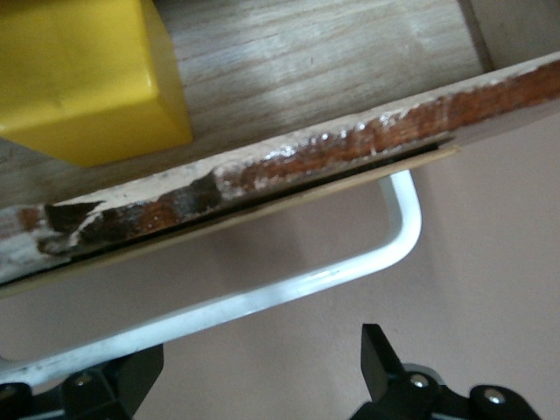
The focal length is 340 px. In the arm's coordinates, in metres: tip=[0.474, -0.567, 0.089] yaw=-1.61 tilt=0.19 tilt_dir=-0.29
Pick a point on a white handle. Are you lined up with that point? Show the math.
White handle: pixel (263, 298)
Going straight down, the gripper lands at: (264, 306)
Gap right in the picture ≈ 0.002 m
Gap up in the picture ≈ 0.027 m
Picture right, in the arm's axes = (cos(yaw), sin(yaw)) = (cos(-1.61), sin(-1.61)) = (-0.039, -0.999)
Picture up, in the arm's axes = (-sin(yaw), cos(yaw)) = (0.999, -0.039)
Move = gap right × picture right + gap up × picture up = 0.002 × (-0.039, -0.999) + 0.027 × (0.999, -0.039) = (0.027, -0.003) m
Target = tip + move = (0.474, -0.567) + (0.027, -0.003) = (0.501, -0.570) m
Length of the move = √(0.027² + (-0.003)²) = 0.027 m
Lined up (within 0.02 m)? 0.027 ≥ 0.02, so no
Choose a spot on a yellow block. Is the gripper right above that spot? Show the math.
Yellow block: pixel (83, 79)
Going straight down, the gripper lands at: (264, 306)
Gap right in the picture ≈ -0.072 m
Gap up in the picture ≈ 0.116 m
Picture right, in the arm's axes = (cos(yaw), sin(yaw)) = (cos(-1.61), sin(-1.61)) = (-0.039, -0.999)
Picture up, in the arm's axes = (-sin(yaw), cos(yaw)) = (0.999, -0.039)
Move = gap right × picture right + gap up × picture up = -0.072 × (-0.039, -0.999) + 0.116 × (0.999, -0.039) = (0.119, 0.067) m
Target = tip + move = (0.474, -0.567) + (0.119, 0.067) = (0.593, -0.500) m
Length of the move = √(0.119² + 0.067²) = 0.137 m
Lined up (within 0.02 m)? 0.137 ≥ 0.02, so no
